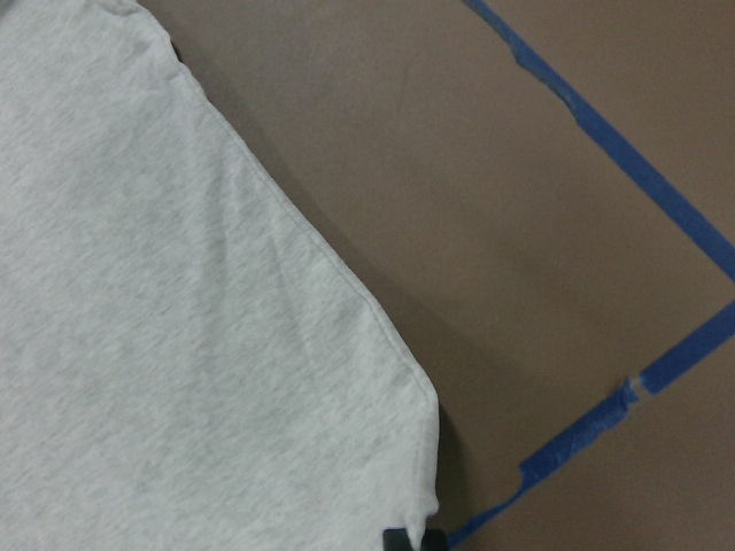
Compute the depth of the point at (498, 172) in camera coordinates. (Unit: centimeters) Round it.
Roughly 24 centimeters

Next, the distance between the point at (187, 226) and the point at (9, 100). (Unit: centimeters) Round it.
Roughly 14 centimeters

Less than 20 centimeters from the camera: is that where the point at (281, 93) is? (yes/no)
No

